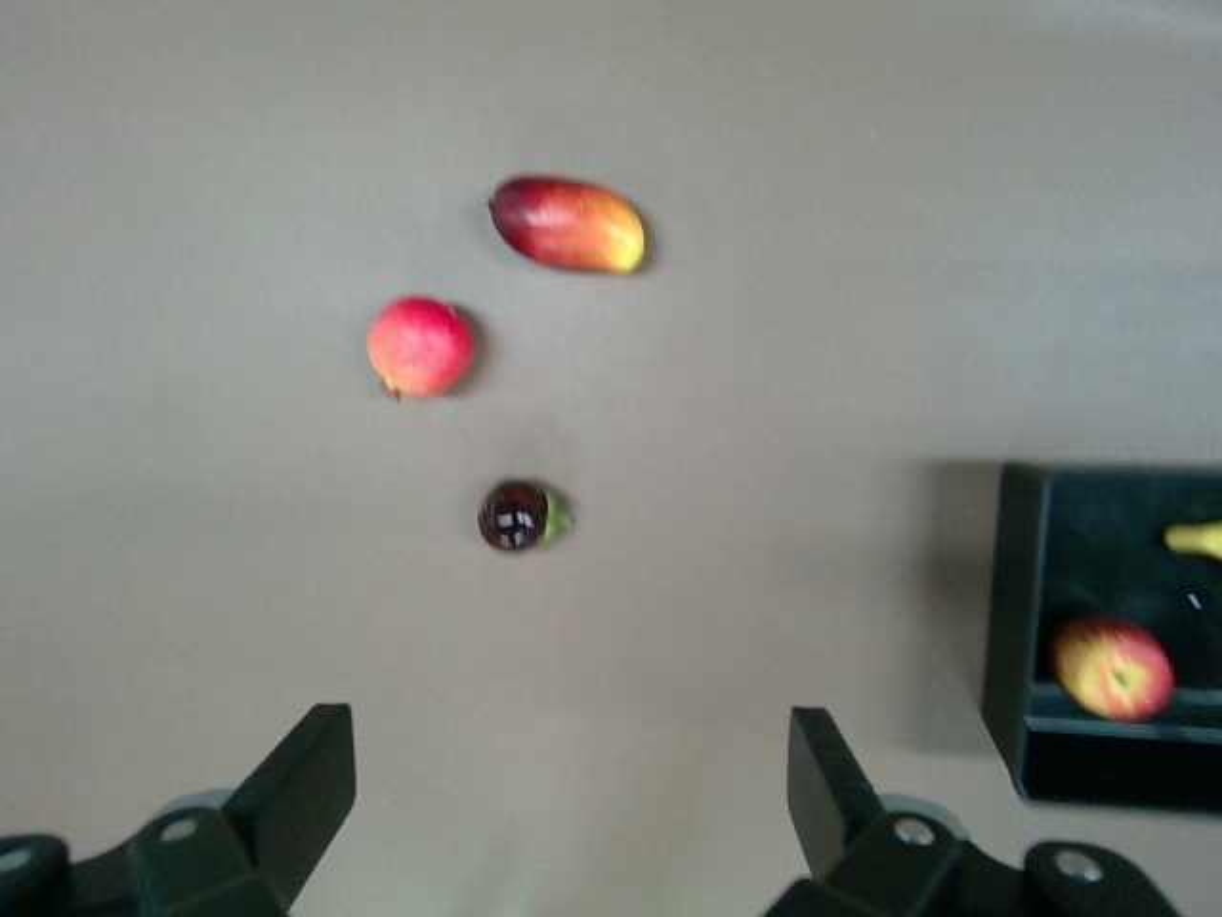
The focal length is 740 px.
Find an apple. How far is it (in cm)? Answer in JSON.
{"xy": [1110, 667], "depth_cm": 52.7}
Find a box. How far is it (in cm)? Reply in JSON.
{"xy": [1012, 612], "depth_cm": 54.0}
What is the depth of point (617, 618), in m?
0.644
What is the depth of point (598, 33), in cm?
57.6
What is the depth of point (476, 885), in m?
0.701
